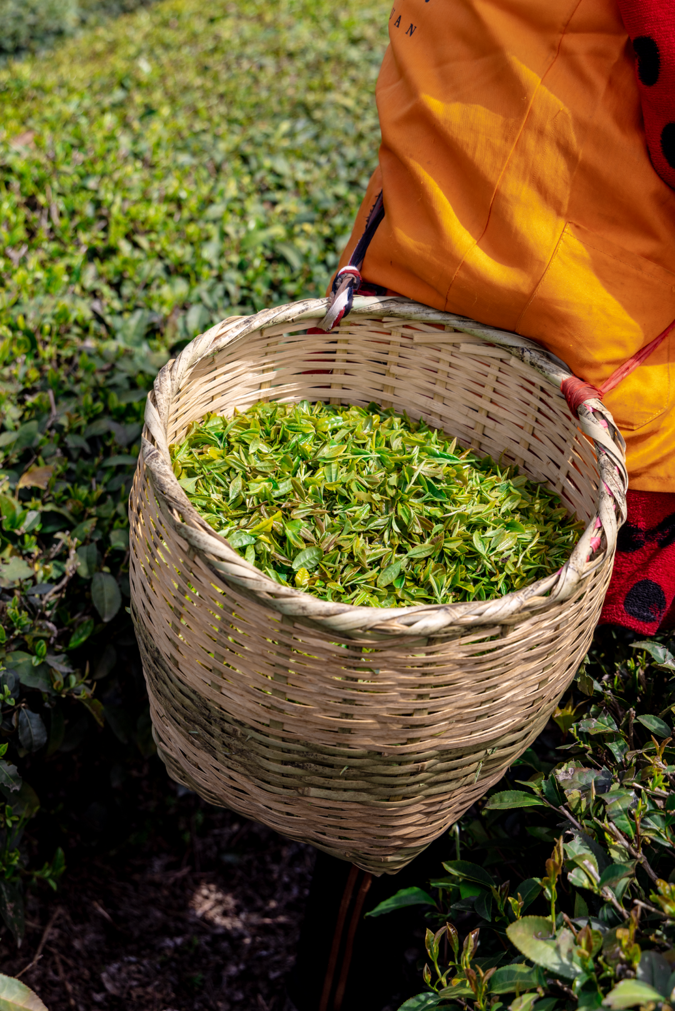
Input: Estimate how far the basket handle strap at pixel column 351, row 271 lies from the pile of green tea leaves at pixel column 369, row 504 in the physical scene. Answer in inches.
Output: Around 6.9 inches
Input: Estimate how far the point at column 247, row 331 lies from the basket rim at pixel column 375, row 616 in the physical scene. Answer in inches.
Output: Around 10.0 inches
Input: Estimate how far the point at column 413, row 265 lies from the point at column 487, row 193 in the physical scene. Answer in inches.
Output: Around 2.7 inches
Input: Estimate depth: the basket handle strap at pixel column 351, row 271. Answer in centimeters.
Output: Around 75.0 centimeters
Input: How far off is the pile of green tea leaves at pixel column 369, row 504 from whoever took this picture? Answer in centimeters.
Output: Around 69.3 centimeters
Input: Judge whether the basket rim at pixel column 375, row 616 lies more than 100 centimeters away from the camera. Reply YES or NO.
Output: NO
